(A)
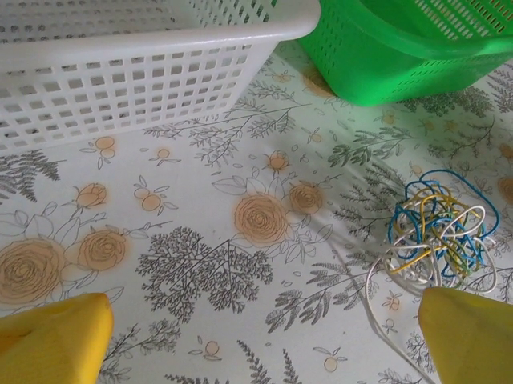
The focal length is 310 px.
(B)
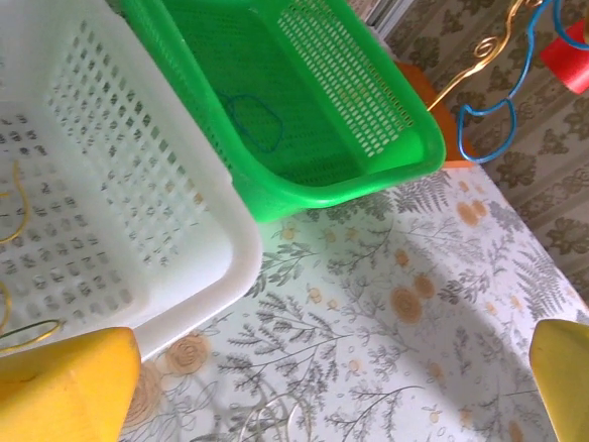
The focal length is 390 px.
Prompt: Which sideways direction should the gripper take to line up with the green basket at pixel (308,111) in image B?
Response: left

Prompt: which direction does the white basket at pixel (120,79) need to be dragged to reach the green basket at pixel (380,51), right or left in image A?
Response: right

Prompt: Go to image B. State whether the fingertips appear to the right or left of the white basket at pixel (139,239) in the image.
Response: right

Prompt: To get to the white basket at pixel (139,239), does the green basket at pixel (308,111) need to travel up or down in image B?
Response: down

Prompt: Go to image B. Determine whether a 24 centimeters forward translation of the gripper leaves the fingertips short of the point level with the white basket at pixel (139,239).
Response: no

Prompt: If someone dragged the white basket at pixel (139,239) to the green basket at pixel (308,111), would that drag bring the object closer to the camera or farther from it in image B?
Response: farther

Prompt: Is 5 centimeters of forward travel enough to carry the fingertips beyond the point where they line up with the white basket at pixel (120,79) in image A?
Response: no

